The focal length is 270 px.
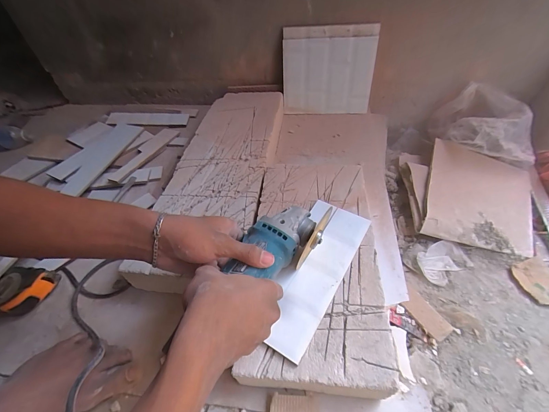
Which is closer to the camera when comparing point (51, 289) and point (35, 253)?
point (35, 253)

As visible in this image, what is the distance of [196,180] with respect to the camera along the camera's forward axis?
55.6cm

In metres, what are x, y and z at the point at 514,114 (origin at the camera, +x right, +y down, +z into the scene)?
(0.658, -0.253, 0.746)

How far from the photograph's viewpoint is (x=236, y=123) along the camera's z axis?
2.274ft

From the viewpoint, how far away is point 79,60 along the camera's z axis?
86.8 cm

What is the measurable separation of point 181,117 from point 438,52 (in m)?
0.77

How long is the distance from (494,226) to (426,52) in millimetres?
501

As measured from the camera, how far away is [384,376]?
314 millimetres

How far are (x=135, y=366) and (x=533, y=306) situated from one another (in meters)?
0.78

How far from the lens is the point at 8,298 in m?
0.44

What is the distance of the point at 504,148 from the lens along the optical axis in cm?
69.5

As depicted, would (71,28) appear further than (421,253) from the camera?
Yes

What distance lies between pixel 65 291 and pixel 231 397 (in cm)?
36.2

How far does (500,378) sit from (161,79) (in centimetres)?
110.6

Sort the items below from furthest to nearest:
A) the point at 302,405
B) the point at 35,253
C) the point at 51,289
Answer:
the point at 51,289 > the point at 302,405 > the point at 35,253

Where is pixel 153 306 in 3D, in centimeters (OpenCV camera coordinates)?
(-20.6, 17.1, 46.2)

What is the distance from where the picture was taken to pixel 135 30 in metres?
0.79

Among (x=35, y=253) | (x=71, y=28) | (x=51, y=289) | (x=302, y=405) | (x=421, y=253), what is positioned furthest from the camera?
(x=71, y=28)

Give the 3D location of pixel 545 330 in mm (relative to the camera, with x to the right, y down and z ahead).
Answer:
(546, 250, 546)

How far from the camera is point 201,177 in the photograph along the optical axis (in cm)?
56.1

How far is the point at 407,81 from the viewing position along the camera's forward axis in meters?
0.80

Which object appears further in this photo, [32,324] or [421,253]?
[421,253]

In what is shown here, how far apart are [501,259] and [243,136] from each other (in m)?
0.68
